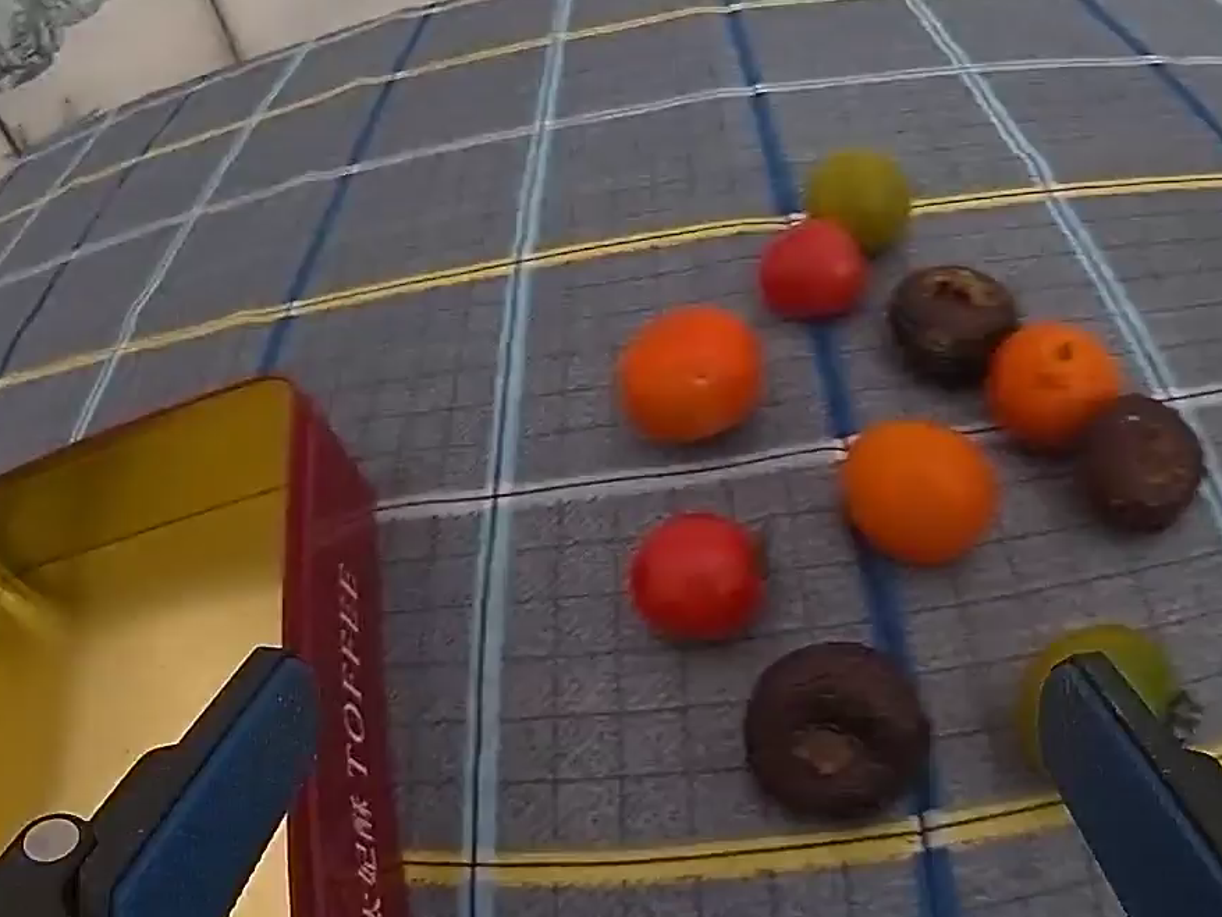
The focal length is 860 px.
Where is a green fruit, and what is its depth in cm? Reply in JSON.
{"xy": [853, 188], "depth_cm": 31.1}
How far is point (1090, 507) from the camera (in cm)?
22.4
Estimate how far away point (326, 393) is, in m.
0.306
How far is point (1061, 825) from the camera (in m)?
0.163
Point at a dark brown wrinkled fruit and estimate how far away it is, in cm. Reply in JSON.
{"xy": [830, 728], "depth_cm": 17.8}
